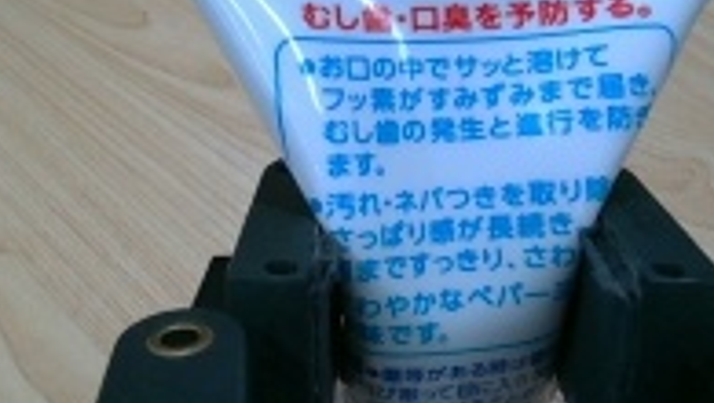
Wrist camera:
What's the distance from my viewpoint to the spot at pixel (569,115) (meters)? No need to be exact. 0.08 meters.
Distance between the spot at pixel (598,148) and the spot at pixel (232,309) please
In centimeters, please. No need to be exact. 4 centimeters.
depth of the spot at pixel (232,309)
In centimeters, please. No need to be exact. 8 centimeters.
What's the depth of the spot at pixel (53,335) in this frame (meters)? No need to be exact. 0.23 meters.
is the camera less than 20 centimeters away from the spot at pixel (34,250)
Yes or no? No.
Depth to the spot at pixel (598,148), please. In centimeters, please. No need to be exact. 8 centimeters.
